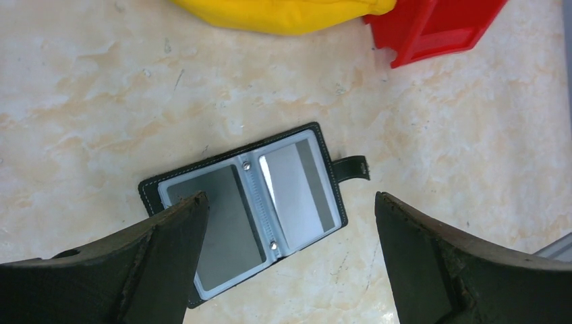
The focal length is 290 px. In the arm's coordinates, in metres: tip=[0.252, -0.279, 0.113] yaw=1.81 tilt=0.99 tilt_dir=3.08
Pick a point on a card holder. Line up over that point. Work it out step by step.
Card holder: pixel (222, 202)
Going straight down, the gripper lands at: (244, 191)
Offset right in the picture ≈ -0.016 m
Offset up in the picture ≈ -0.008 m
Picture right, in the arm's axes = (cos(yaw), sin(yaw)) = (cos(1.81), sin(1.81)) = (-0.237, 0.972)
Picture up, in the arm's axes = (-sin(yaw), cos(yaw)) = (-0.972, -0.237)
Move = offset right · picture right + offset up · picture up = -0.016 · (-0.237, 0.972) + (-0.008) · (-0.972, -0.237) = (0.012, -0.014) m
Target = tip + move = (0.252, -0.279) + (0.012, -0.014) = (0.264, -0.293) m
Distance to move = √(0.012² + (-0.014)²) = 0.018 m
Lined up before moving (within 0.02 m)? 0.018 < 0.02, so yes
